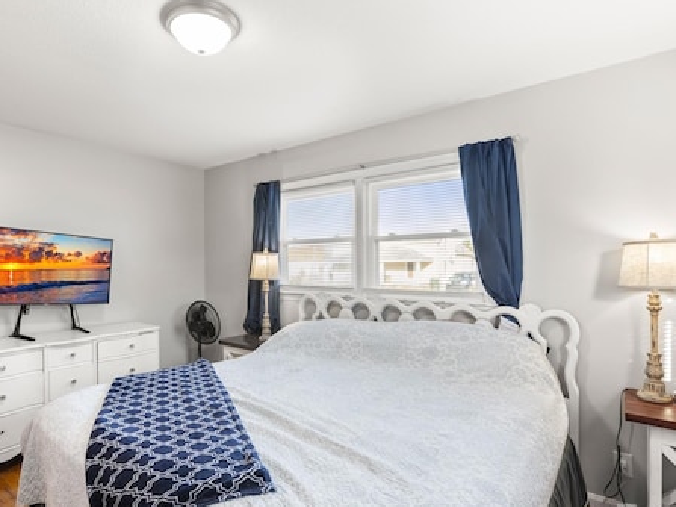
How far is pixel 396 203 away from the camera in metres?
3.32

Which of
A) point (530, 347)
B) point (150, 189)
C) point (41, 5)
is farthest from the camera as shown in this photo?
point (150, 189)

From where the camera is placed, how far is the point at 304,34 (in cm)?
201

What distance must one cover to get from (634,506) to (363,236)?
2347 millimetres

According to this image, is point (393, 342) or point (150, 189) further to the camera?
point (150, 189)

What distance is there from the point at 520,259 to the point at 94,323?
3533 millimetres

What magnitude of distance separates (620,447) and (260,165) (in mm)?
3514

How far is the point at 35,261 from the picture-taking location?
2.90 m

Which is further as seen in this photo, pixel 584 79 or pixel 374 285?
pixel 374 285

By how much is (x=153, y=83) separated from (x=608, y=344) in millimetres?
3111

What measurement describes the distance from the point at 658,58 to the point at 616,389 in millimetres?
1834

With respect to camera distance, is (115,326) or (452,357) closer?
(452,357)

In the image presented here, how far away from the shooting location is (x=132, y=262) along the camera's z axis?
12.4 ft

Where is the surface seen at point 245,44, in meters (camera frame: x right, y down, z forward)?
(-0.48, -1.06, 2.06)

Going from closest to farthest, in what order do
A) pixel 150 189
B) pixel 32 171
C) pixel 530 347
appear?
pixel 530 347 → pixel 32 171 → pixel 150 189

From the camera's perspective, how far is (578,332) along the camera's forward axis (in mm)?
2522

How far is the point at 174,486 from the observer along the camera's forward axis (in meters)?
1.11

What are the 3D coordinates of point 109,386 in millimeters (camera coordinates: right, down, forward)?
(-1215, 708, 1965)

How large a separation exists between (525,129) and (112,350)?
3.50 meters

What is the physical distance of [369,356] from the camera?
268 centimetres

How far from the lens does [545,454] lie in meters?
1.67

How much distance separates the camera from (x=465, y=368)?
2.38m

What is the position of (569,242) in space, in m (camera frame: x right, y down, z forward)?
(1.38, -0.05, 2.64)
